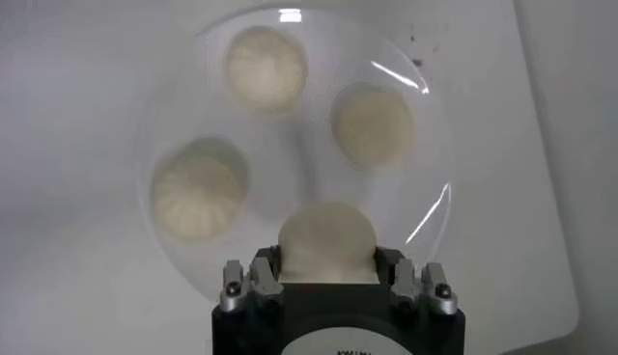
Prompt: the depth at the spot at column 197, row 130 in cm? Roughly is fine.
Response: 32 cm

Prompt: Range to the spot at column 279, row 89 in cm? Roughly is fine.
Response: 34 cm

Prompt: is the spot at column 470, row 276 nearer to camera compared to the spot at column 417, row 332
Response: No

Prompt: Guess how far the spot at column 167, row 140 is from the lens. [cm] Roughly is fine.
Response: 31 cm

Prompt: How far does the camera sit from the spot at column 60, row 95 in cm? Roughly is fine.
Response: 31 cm

Prompt: Depth of the spot at column 178, row 261 from the viewer in cm? Roughly is fine.
Response: 31 cm

Prompt: If you stretched a string from the spot at column 60, row 95 straight to the spot at column 417, row 332, how long would it be in cm? Roughly is fine.
Response: 38 cm

